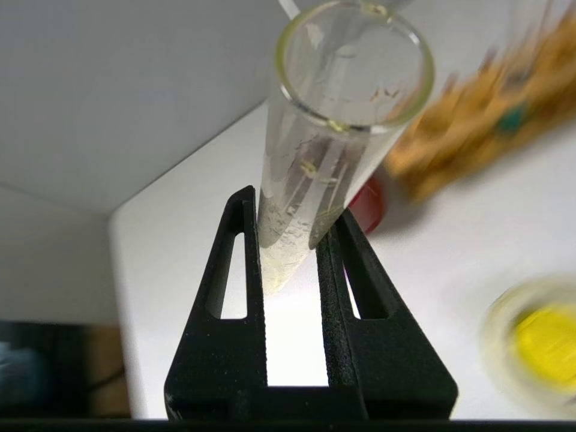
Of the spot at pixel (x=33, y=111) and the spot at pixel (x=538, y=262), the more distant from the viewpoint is the spot at pixel (x=33, y=111).
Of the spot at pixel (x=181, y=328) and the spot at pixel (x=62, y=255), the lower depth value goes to the spot at pixel (x=181, y=328).
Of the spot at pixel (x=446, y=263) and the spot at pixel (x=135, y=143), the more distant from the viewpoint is the spot at pixel (x=135, y=143).
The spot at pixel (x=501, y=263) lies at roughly 33.8 centimeters from the camera.
